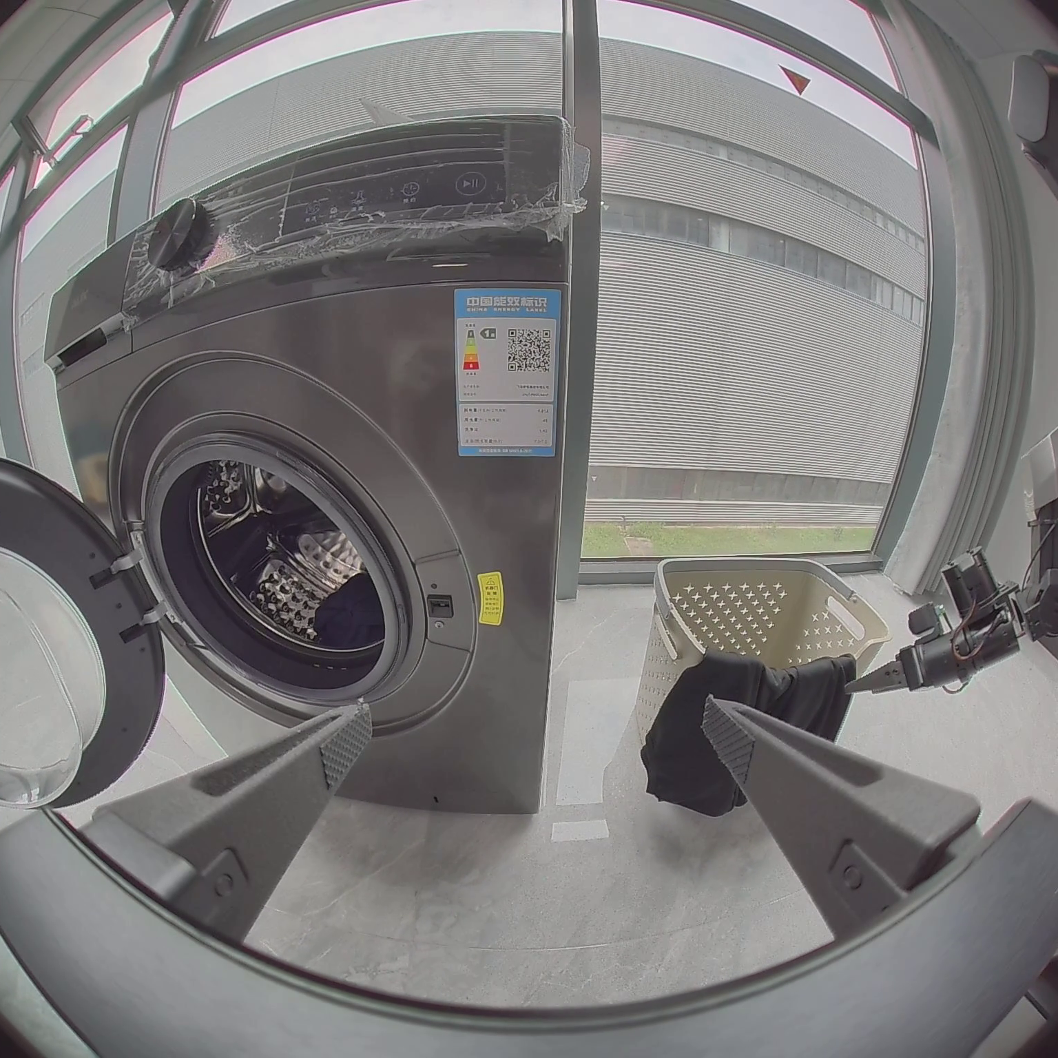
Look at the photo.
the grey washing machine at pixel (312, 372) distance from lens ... 21.5 cm
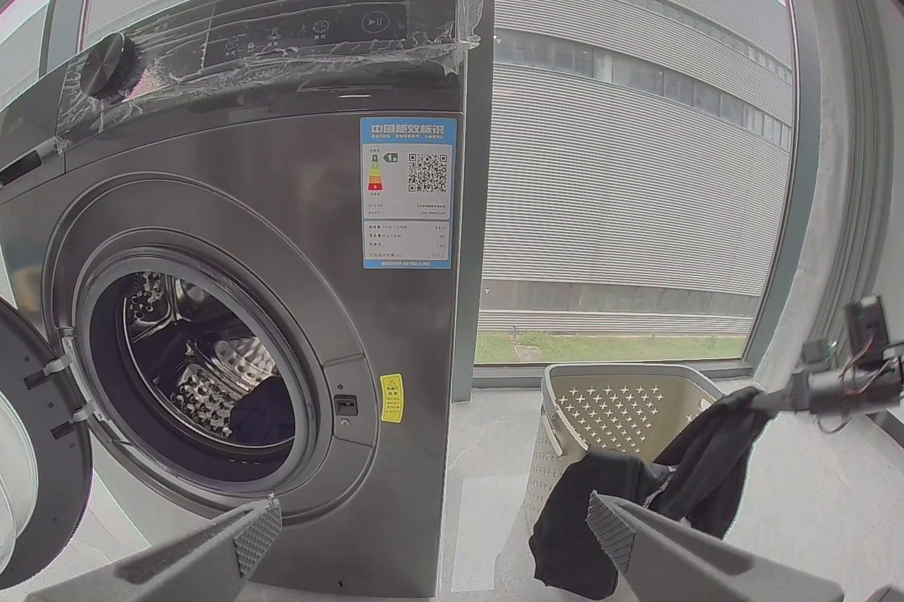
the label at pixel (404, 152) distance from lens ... 21.1 cm
